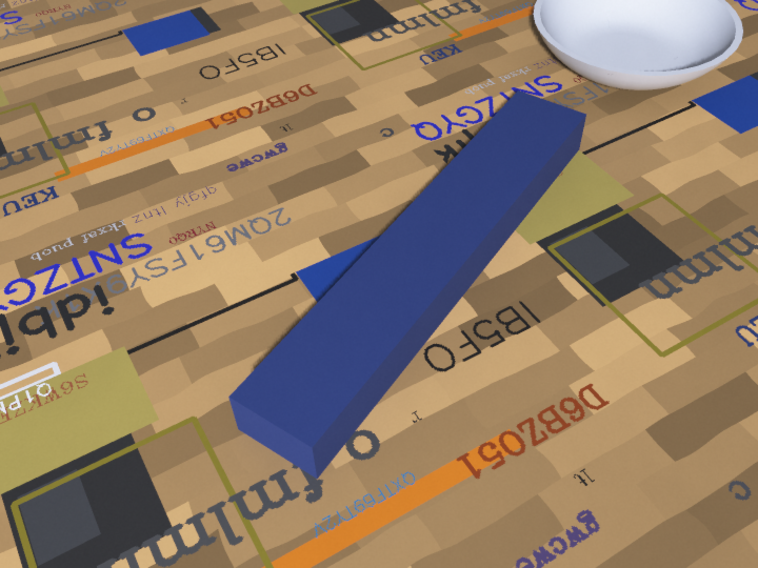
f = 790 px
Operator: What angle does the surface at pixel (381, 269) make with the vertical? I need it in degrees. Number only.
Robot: 90
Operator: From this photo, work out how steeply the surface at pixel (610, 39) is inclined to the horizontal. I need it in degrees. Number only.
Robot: 0
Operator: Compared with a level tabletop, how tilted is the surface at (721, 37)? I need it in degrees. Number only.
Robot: 55
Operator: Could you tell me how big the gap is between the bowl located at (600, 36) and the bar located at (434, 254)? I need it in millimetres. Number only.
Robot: 26
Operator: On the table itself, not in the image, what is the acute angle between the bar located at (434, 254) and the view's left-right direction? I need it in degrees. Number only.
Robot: 56
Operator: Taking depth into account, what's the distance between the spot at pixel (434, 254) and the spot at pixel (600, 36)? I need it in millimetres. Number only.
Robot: 178
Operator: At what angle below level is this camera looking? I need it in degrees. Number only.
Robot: 48
